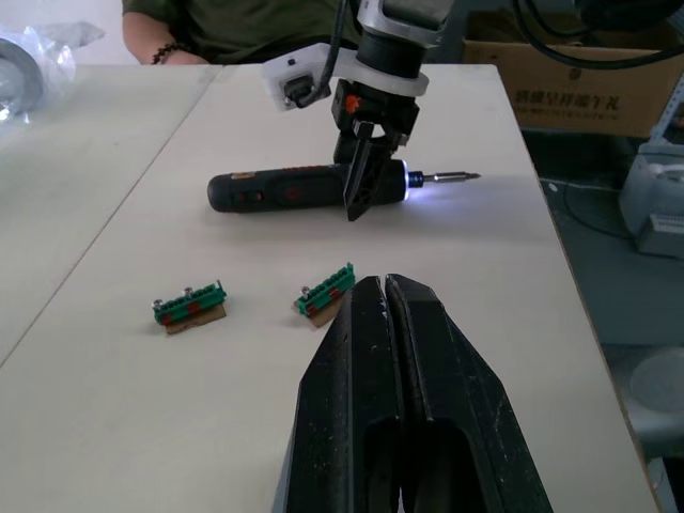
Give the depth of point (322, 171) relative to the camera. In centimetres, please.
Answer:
34.6 centimetres
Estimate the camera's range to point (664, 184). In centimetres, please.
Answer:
109.2 centimetres
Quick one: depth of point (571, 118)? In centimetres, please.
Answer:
121.0 centimetres
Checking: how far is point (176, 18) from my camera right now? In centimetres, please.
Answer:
80.9 centimetres
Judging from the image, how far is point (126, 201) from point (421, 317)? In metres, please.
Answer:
0.395 metres
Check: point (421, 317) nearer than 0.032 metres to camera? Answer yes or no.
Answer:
no
